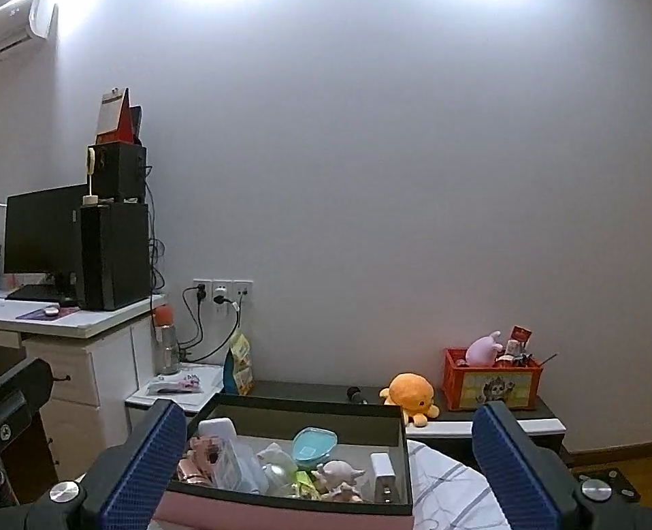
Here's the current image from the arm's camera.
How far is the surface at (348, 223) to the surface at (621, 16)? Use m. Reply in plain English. The 3D distance between the surface at (348, 223) and the surface at (621, 16) comes to 1.589 m.
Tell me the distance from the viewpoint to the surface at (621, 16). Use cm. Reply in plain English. The surface at (621, 16) lies at roughly 127.5 cm from the camera.
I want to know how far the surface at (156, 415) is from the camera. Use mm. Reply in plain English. Along the camera's viewing axis, the surface at (156, 415) is 98 mm out.
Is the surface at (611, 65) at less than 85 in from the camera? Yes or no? Yes
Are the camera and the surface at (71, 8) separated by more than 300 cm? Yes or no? No
